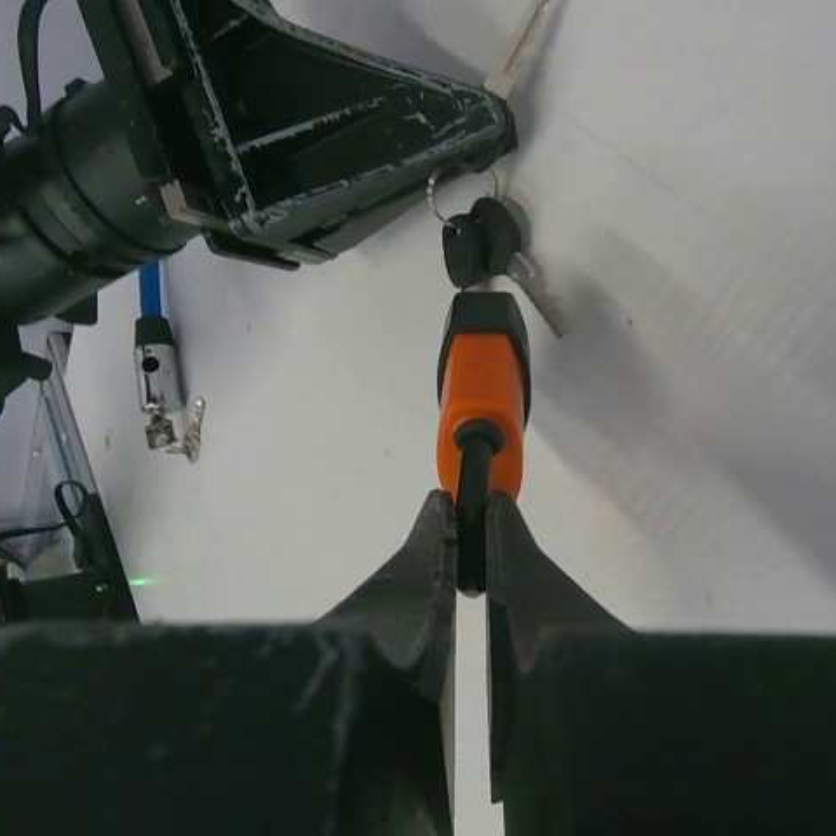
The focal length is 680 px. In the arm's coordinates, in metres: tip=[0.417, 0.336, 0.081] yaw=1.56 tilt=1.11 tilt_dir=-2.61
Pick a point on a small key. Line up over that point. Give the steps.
Small key: pixel (504, 242)
Spot straight below the gripper: (629, 485)
Error right in the image: about -0.039 m
Error up in the image: about 0.073 m
Image right, in the arm's axes = (cos(yaw), sin(yaw)) = (cos(1.56), sin(1.56)) = (0.011, 1.000)
Image up, in the arm's axes = (-sin(yaw), cos(yaw)) = (-1.000, 0.011)
Move = error right * image right + error up * image up = -0.039 * (0.011, 1.000) + 0.073 * (-1.000, 0.011) = (-0.073, -0.038) m
New position = tip + move = (0.417, 0.336) + (-0.073, -0.038) = (0.344, 0.298) m
Distance to move = sqrt((-0.073)^2 + (-0.038)^2) = 0.082 m
Lined up before moving (within 0.02 m)? 0.082 >= 0.02, so no
